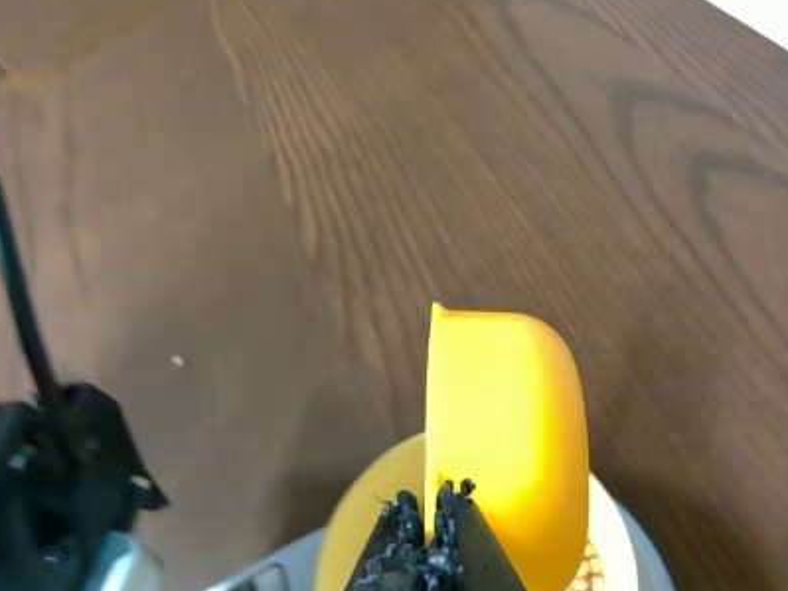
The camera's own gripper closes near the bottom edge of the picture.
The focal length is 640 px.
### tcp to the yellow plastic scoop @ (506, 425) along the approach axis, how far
The axial distance from the jaws to the yellow plastic scoop @ (506, 425) is 2.0 centimeters.

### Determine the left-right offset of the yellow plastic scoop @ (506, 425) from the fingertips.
For the fingers to line up with the yellow plastic scoop @ (506, 425), the hand should shift 1.6 centimeters to the right.

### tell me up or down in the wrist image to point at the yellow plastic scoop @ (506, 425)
In the gripper's camera frame, the direction toward the yellow plastic scoop @ (506, 425) is up.

